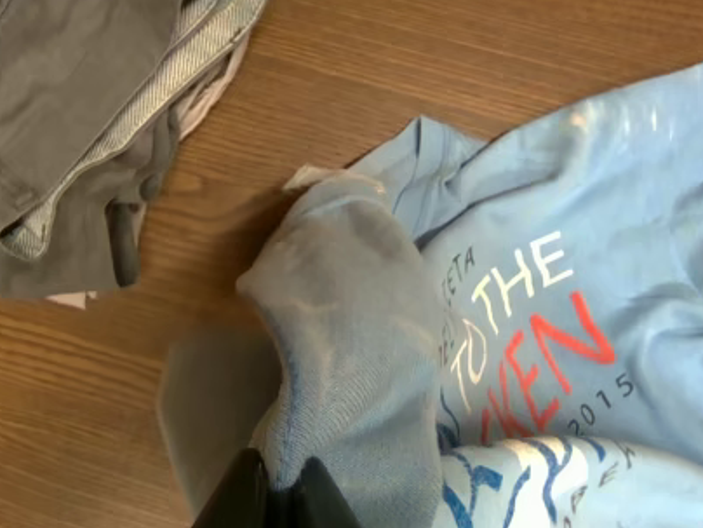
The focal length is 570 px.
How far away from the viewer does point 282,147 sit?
0.37 metres

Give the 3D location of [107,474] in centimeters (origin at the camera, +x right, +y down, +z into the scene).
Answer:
(-15.9, 13.8, 34.9)

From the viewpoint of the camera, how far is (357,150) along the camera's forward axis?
377mm

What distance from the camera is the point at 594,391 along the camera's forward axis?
384 mm

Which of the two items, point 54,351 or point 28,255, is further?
point 54,351

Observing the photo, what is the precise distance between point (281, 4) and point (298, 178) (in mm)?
117

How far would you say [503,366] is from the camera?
373mm

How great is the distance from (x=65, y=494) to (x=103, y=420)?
0.05 metres

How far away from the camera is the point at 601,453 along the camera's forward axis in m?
0.37

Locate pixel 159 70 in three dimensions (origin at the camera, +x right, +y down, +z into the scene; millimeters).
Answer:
(-103, -104, 295)

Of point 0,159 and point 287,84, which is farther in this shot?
point 287,84

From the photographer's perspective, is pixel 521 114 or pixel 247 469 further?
pixel 521 114

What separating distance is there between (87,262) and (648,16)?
39.1 centimetres

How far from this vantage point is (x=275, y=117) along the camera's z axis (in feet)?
1.22

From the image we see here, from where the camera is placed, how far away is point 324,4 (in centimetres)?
37.8

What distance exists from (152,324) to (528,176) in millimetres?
262

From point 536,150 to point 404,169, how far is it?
0.09 metres

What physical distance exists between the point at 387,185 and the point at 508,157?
8.1cm

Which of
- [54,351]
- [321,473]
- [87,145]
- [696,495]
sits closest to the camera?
[321,473]

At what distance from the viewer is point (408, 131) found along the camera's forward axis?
38.0 cm

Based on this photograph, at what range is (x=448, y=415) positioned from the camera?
0.36 meters

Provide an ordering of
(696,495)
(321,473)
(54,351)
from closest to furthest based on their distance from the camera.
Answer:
(321,473) → (54,351) → (696,495)

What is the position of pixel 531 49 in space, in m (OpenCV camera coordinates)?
(0.118, -0.142, 0.394)
